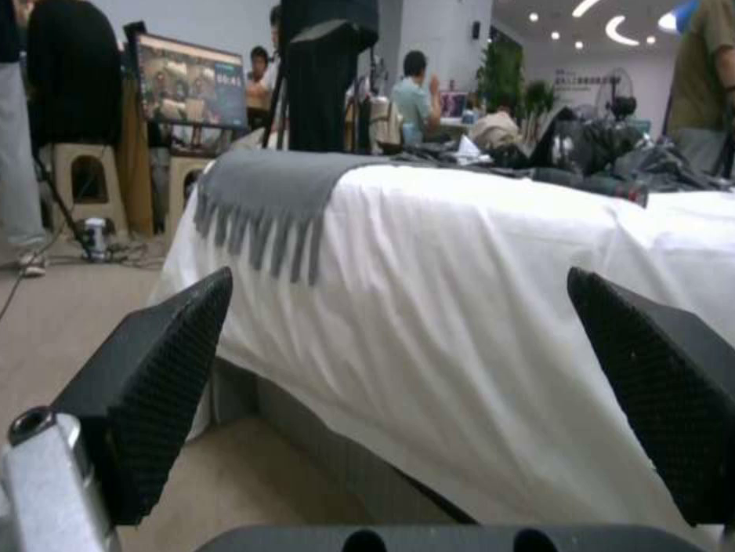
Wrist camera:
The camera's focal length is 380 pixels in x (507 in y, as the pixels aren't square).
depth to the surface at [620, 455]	32.5 centimeters
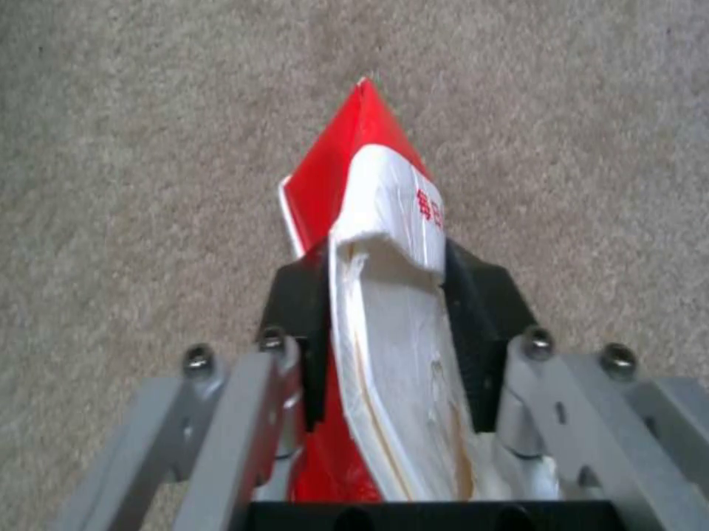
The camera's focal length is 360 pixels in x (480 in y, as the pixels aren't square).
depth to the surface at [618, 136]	16.9 centimeters
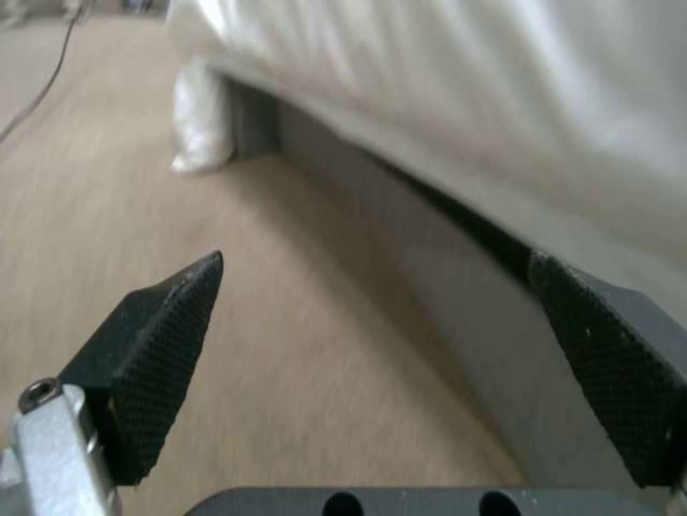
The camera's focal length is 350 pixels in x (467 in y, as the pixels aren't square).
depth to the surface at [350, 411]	50.3 centimeters
